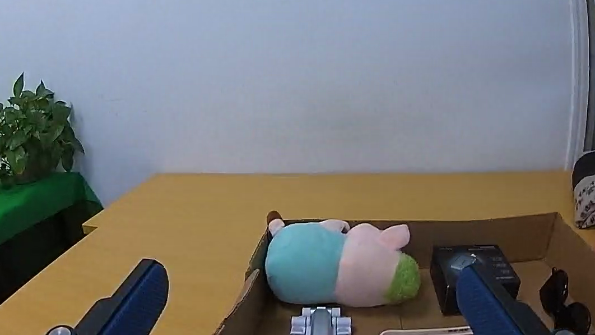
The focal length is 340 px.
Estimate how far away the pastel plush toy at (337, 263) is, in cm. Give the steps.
Actual size ≈ 17.6 cm
Opposite edges: (265, 259), (418, 268)
Apparent size = √((418 - 265)² + (268 - 259)²) = 153 px
Depth = focal length × actual size / apparent size = 340 × 17.6 / 153 = 39.1 cm
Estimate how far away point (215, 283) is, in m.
0.471
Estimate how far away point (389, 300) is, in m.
0.365
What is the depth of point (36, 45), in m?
0.946
